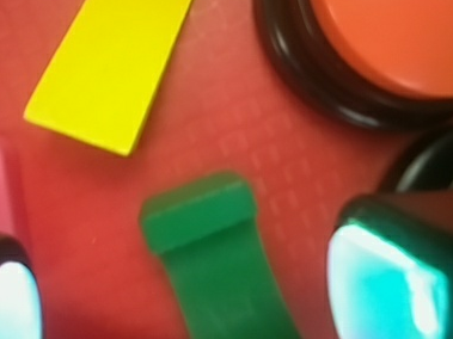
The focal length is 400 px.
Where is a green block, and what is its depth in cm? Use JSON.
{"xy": [197, 225], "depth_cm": 9.8}
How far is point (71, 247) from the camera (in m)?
0.122
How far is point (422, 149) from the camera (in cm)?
12.4
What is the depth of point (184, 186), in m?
0.119
